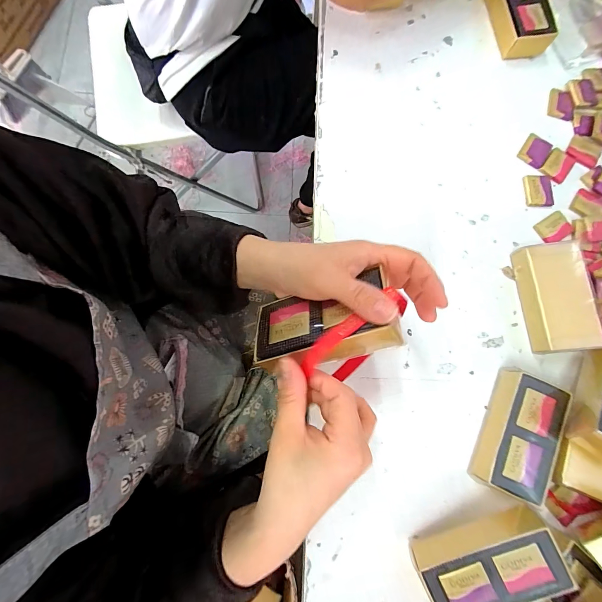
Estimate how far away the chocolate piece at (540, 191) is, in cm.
38.1
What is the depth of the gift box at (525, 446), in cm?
30.9
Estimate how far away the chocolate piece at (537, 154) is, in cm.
39.1
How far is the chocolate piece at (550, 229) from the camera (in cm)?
37.3
